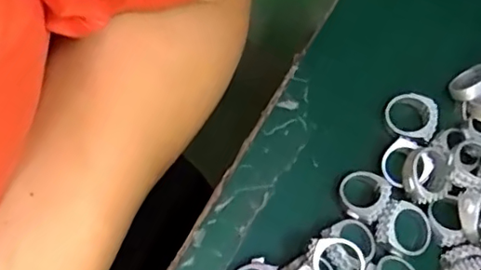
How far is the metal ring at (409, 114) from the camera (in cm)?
27.4
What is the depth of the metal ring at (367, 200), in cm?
25.7
